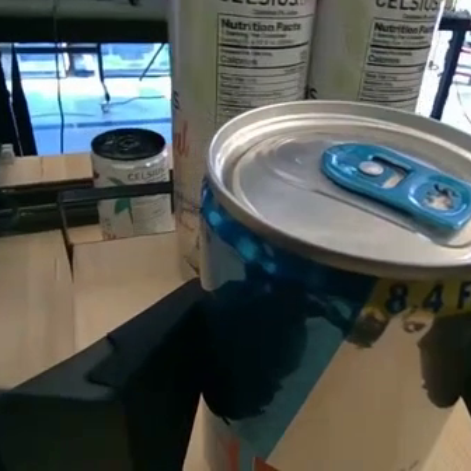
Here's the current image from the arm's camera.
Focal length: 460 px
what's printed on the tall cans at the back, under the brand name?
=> a nutrition facts label
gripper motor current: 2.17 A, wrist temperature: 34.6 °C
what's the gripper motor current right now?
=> 2.17 A
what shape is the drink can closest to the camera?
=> it's a cylinder with a round, flat top.
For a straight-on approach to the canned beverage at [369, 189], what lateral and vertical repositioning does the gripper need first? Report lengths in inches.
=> Jog 0.1 inches to the right and 1.3 inches up.
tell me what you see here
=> a black gripper is around a blue and silver drink can with a blue pull tab, with several celsius cans standing behind it near a window.
